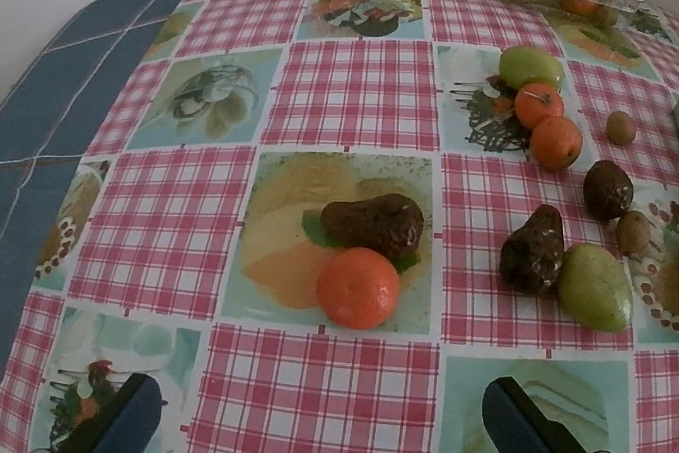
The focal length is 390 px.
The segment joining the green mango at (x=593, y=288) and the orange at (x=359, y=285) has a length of 0.119m.
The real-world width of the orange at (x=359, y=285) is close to 0.039m.
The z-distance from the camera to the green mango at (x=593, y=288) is 0.155m.
